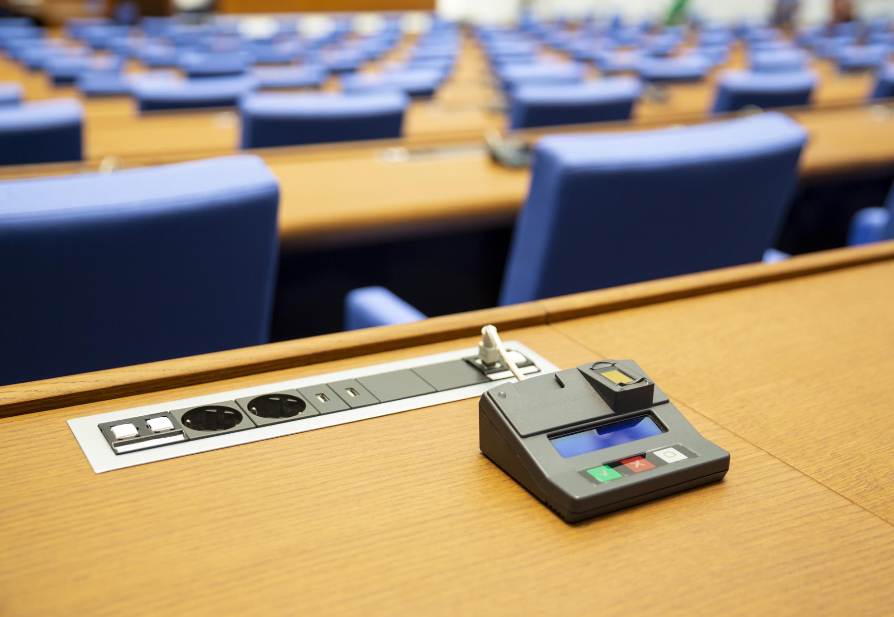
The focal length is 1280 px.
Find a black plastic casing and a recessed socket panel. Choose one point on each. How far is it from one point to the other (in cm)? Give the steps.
Black plastic casing: pixel (584, 410), depth: about 82.9 cm
Recessed socket panel: pixel (286, 408), depth: about 88.7 cm
Gap across the image: about 20.0 cm
Depth gap = 88.7 - 82.9 = 5.8 cm
Total distance = sqrt(gap across the image^2 + depth gap^2) = sqrt(20.0^2 + 5.8^2) = 20.8 cm
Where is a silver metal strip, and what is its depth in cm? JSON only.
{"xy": [275, 430], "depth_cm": 86.1}
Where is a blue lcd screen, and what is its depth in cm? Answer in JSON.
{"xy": [606, 436], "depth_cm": 83.0}
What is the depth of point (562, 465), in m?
0.793
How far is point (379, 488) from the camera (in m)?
0.803
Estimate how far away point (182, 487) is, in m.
0.800
